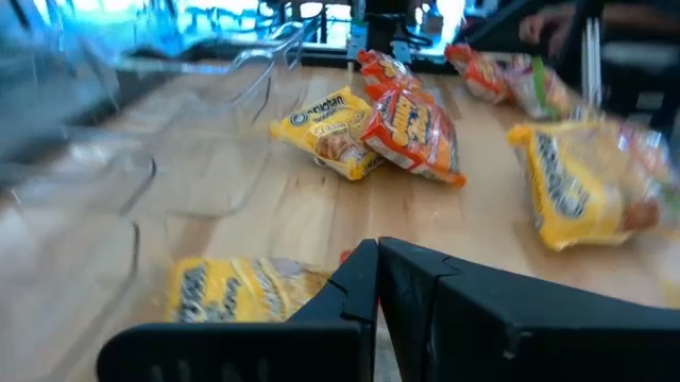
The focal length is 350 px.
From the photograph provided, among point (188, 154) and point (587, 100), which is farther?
point (587, 100)

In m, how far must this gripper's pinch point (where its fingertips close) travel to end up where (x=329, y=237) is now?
0.187

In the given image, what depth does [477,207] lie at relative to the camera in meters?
0.332

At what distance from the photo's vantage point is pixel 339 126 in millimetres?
379

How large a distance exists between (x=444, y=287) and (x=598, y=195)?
0.304m

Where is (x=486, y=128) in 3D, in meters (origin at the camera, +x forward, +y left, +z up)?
(0.479, -0.200, 0.091)

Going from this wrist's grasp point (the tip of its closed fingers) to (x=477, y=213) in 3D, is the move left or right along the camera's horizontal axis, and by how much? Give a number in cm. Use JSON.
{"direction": "right", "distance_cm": 11.6}

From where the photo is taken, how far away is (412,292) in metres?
0.070

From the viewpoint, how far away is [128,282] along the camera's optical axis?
0.821ft

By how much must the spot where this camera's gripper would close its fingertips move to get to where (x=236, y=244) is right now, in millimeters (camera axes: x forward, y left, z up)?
(176, 99, -23)

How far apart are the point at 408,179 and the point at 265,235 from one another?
16.4 centimetres

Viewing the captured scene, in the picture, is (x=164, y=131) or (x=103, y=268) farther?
(x=164, y=131)

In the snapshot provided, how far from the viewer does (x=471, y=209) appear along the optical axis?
329mm

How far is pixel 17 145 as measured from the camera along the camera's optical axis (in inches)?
14.48

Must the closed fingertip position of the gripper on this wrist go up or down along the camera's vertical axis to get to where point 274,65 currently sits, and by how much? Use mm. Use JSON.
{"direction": "up", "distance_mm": 158}

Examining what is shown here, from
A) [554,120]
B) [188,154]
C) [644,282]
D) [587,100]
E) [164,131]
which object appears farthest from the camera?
[587,100]

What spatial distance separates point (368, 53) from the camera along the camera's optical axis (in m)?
0.552

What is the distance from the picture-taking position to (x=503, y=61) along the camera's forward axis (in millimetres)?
598

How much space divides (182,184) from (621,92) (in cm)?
81.9

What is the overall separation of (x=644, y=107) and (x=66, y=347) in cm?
96.0

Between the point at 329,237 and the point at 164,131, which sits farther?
the point at 164,131

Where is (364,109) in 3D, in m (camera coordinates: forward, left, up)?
(0.428, -0.027, 0.105)

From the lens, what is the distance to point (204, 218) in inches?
12.24

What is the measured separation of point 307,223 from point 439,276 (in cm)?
24.9

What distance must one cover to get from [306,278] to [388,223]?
119 millimetres

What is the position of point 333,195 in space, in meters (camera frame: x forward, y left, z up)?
(0.342, 0.010, -0.002)

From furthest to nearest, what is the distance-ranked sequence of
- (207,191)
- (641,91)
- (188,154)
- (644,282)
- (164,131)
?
1. (641,91)
2. (164,131)
3. (188,154)
4. (207,191)
5. (644,282)
